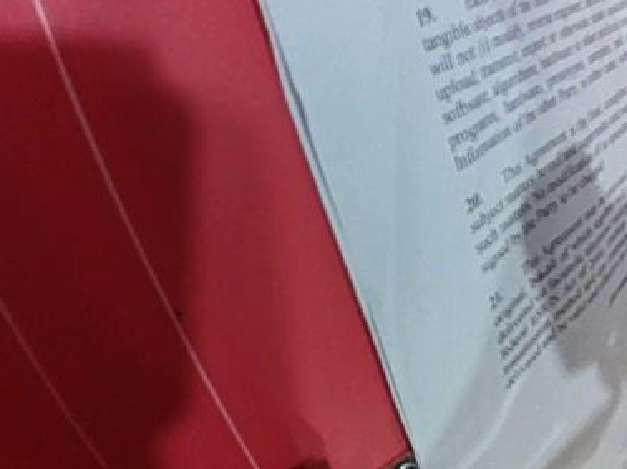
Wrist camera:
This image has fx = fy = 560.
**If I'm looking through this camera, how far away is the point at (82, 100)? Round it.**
7 cm

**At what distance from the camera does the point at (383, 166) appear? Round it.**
9 cm

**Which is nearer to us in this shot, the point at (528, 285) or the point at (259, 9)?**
the point at (259, 9)

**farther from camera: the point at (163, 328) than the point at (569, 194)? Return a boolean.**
false

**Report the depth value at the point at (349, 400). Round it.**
10 cm

